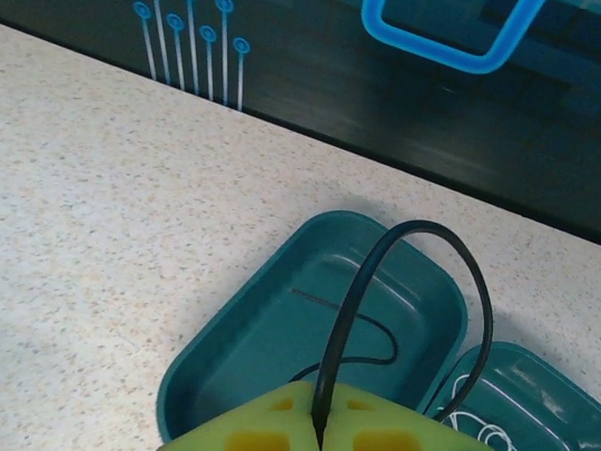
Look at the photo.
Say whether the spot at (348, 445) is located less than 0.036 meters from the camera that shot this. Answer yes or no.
No.
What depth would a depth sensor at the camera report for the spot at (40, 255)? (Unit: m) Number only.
0.405
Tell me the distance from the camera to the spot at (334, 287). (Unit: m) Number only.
0.419
